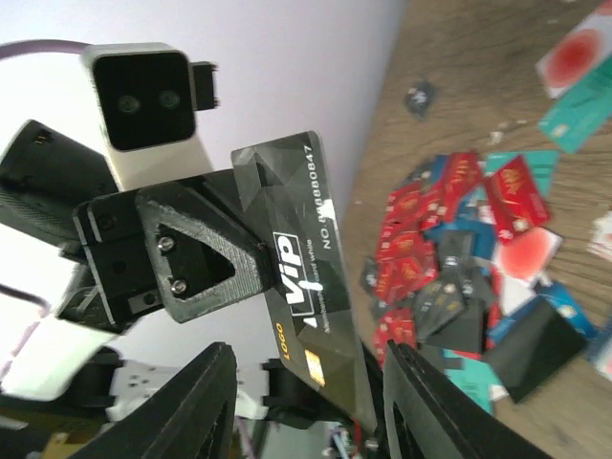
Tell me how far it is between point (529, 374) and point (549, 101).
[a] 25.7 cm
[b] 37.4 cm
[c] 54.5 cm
a

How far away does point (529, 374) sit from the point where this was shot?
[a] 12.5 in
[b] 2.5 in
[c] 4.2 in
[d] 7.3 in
a

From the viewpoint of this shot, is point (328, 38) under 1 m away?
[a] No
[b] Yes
b

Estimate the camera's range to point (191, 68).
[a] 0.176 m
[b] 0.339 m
a

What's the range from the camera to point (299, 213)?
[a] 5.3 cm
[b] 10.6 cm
b

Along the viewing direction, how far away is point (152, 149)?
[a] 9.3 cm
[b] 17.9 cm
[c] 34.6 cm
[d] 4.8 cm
b

